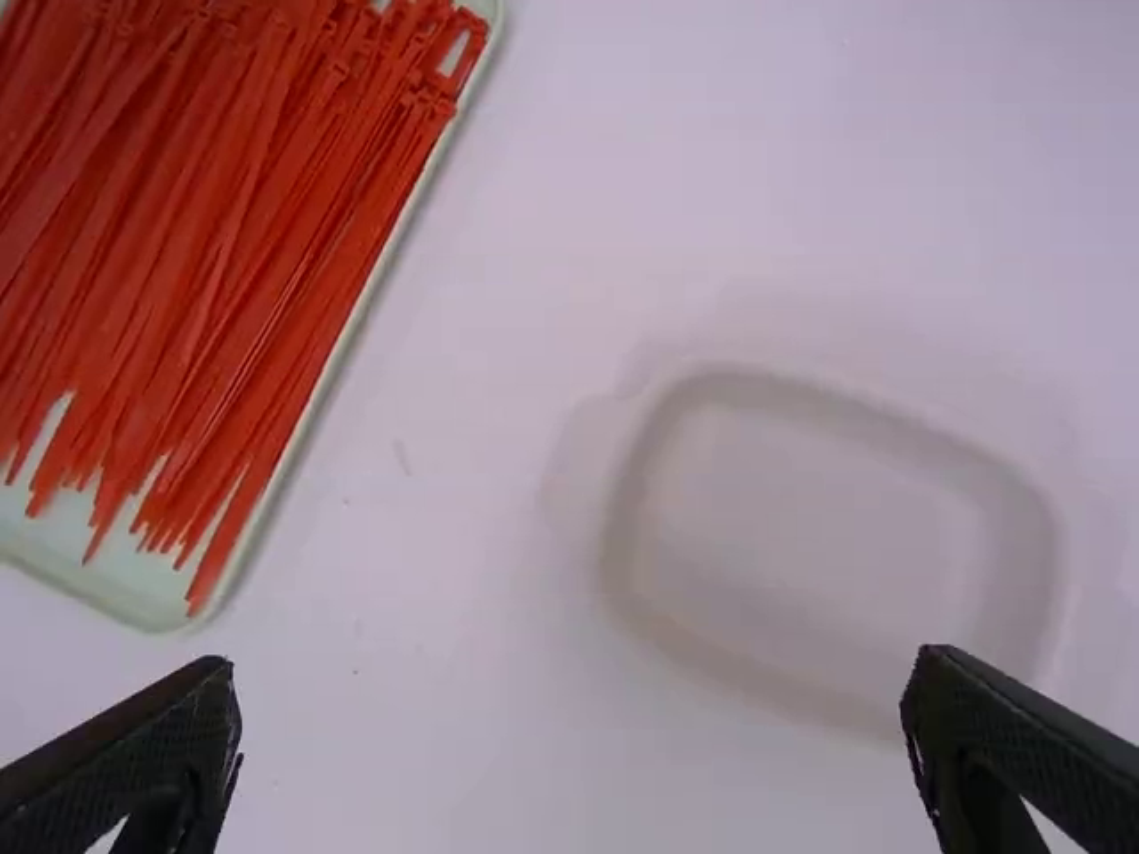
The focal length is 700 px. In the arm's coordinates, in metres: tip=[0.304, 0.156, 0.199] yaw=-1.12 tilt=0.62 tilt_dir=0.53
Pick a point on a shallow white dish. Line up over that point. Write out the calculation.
Shallow white dish: pixel (828, 543)
Going straight down, the gripper lands at: (608, 592)
Error right in the image ≈ 0.103 m
Error up in the image ≈ 0.021 m
Image right, in the arm's axes = (cos(yaw), sin(yaw)) = (cos(-1.12), sin(-1.12)) = (0.436, -0.900)
Image up, in the arm's axes = (-sin(yaw), cos(yaw)) = (0.900, 0.436)
Move = error right × image right + error up × image up = 0.103 × (0.436, -0.900) + 0.021 × (0.900, 0.436) = (0.064, -0.084) m
Goal = tip + move = (0.304, 0.156) + (0.064, -0.084) = (0.368, 0.072) m
Length of the move = √(0.064² + (-0.084)²) = 0.106 m
Lined up to begin with (within 0.02 m)? 0.106 ≥ 0.02, so no
